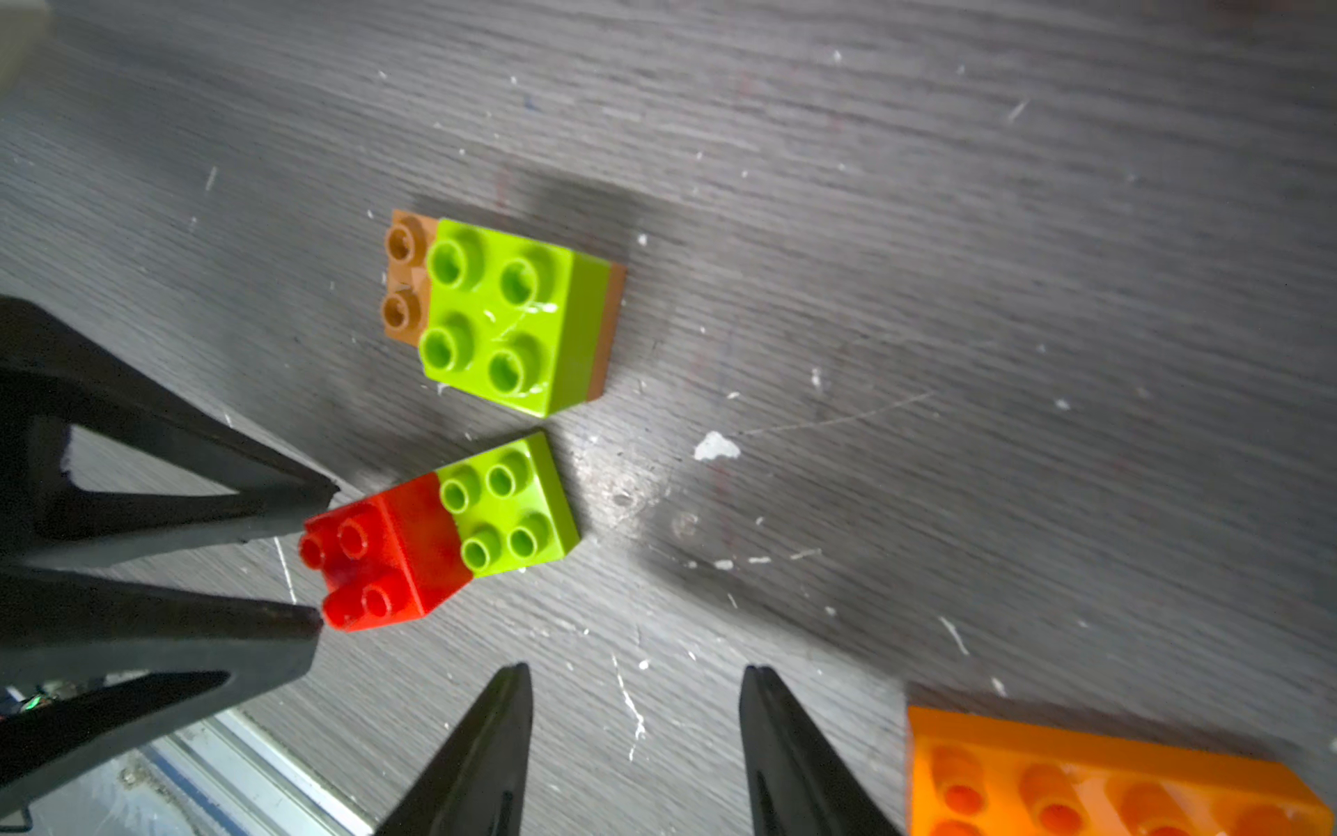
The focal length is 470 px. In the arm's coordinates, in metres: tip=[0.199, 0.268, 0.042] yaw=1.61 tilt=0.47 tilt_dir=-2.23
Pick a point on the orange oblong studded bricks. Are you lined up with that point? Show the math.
Orange oblong studded bricks: at (1115, 782)
Going straight down, the gripper lands at: (695, 608)
Gap right in the picture ≈ 0.085 m
Gap up in the picture ≈ -0.012 m
Picture right, in the arm's axes = (cos(yaw), sin(yaw)) = (cos(1.61), sin(1.61)) = (-0.039, 0.999)
Picture up, in the arm's axes = (-sin(yaw), cos(yaw)) = (-0.999, -0.039)
Move = gap right × picture right + gap up × picture up = 0.085 × (-0.039, 0.999) + (-0.012) × (-0.999, -0.039) = (0.009, 0.085) m
New position = tip + move = (0.199, 0.268) + (0.009, 0.085) = (0.208, 0.353) m
Length of the move = √(0.009² + 0.085²) = 0.085 m
Lined up (within 0.02 m)? 0.085 ≥ 0.02, so no
